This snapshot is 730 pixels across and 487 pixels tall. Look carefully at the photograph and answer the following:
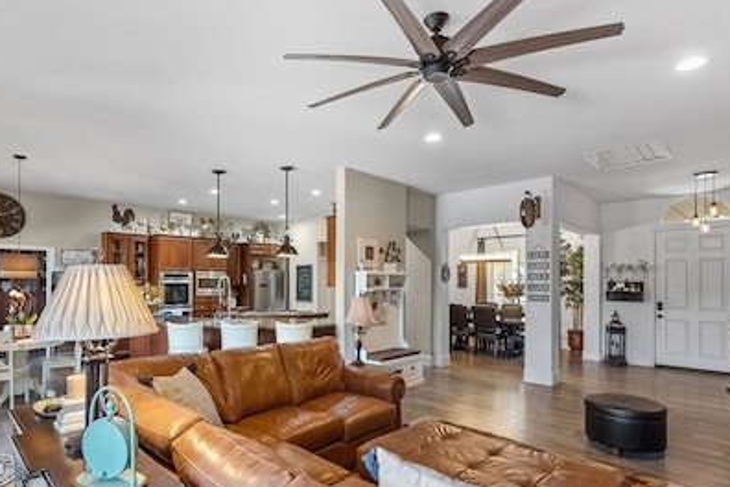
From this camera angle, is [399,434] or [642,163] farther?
[642,163]

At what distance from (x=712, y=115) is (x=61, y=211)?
28.1 feet

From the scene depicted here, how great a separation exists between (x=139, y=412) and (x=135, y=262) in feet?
22.1

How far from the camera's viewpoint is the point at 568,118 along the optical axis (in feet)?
14.0

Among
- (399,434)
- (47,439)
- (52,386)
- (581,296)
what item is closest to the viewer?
(47,439)

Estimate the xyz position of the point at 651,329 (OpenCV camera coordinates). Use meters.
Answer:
(4.63, 1.45, 7.76)

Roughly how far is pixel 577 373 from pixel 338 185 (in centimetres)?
457

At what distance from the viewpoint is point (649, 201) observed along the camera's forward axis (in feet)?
26.2

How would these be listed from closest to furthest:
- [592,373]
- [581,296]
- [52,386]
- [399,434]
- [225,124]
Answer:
[399,434]
[225,124]
[52,386]
[592,373]
[581,296]

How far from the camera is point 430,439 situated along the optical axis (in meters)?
2.66

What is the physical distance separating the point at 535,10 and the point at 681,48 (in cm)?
112

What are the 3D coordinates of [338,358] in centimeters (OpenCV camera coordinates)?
(-25, 102, 391)

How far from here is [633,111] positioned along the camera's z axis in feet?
13.5

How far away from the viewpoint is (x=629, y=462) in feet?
11.7

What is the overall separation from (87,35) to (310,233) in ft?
24.2

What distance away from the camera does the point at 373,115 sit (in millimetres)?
4100

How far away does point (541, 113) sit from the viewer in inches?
162

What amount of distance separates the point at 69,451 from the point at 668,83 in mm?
4242

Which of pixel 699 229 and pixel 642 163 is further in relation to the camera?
pixel 699 229

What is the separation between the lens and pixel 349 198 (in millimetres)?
5882

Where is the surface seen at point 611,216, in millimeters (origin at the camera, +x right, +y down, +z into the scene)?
(4177, -397, 8323)

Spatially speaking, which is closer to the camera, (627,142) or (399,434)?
(399,434)

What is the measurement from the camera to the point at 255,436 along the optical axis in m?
2.69
